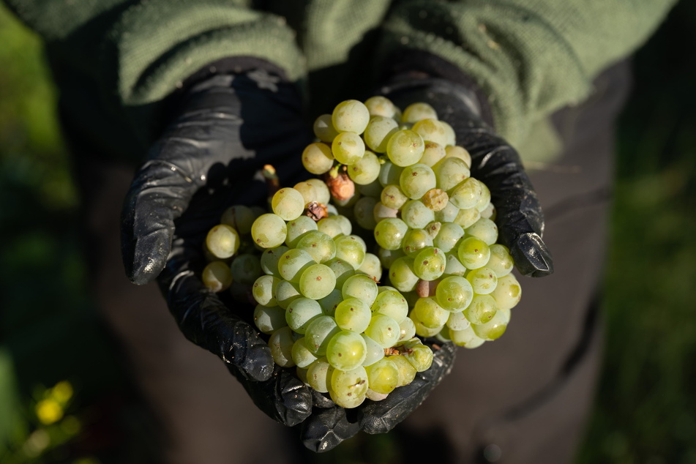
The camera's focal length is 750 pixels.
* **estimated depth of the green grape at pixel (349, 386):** 11.8 inches
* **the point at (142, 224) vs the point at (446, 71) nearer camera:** the point at (142, 224)
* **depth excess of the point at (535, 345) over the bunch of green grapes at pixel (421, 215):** 6.0 inches
